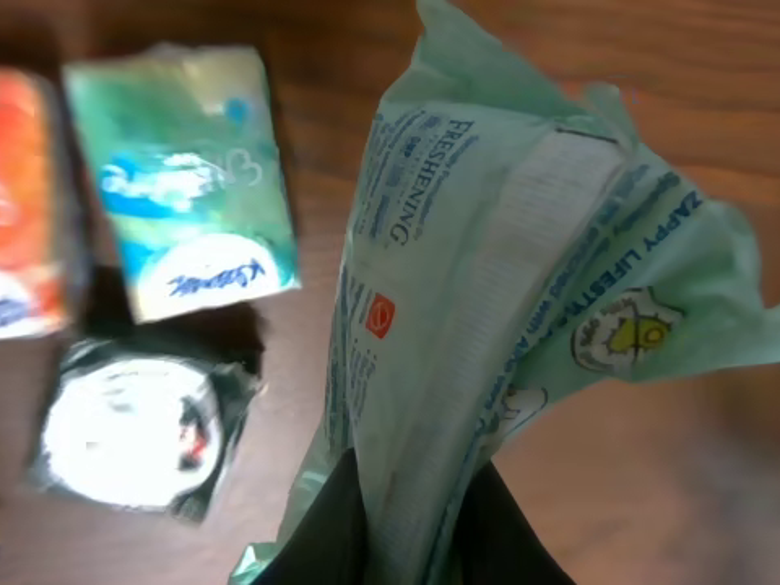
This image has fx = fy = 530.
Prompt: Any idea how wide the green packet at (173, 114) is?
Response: About 4.9 centimeters across.

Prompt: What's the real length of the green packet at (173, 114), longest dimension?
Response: Looks like 7.3 centimeters.

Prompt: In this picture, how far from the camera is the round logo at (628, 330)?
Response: Somewhere near 8.0 centimeters.

